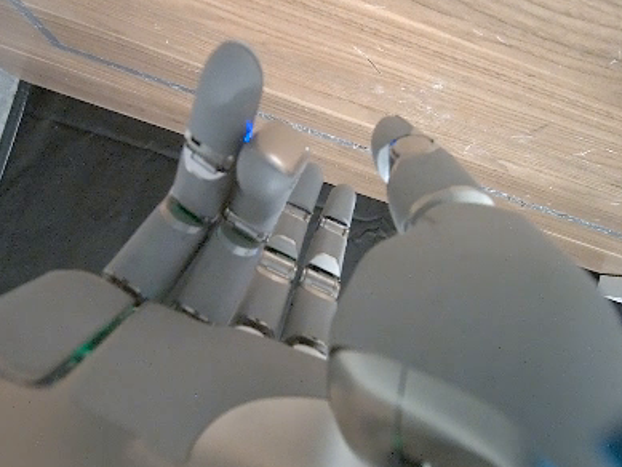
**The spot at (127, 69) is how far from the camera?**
Maybe 45.8 cm.

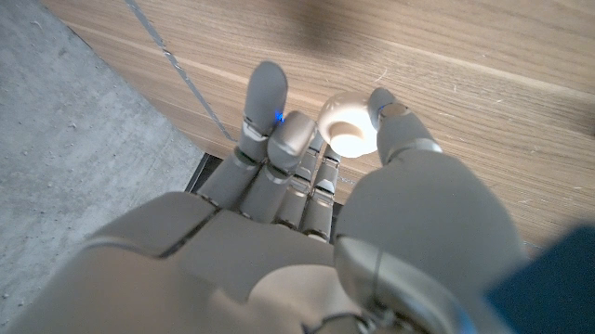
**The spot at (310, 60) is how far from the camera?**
Maybe 23.3 cm.

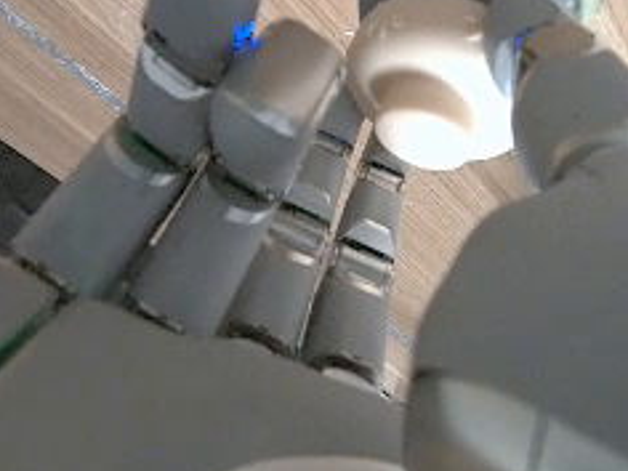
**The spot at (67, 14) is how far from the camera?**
Maybe 38.4 cm.

